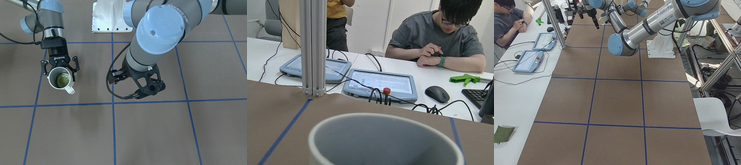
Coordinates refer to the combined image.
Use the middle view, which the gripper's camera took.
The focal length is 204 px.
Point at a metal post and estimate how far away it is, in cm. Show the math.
Pixel: (313, 41)
Edge pixels: (300, 42), (325, 42)
Size in the image = 325 − 300 = 25 px
True size ≈ 6.4 cm
Depth = focal length × true size ÷ size in the image = 204 × 6.4 ÷ 25 = 52.2 cm
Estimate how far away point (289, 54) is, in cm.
117.0
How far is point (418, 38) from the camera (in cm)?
124.5
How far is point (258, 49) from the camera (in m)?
1.20
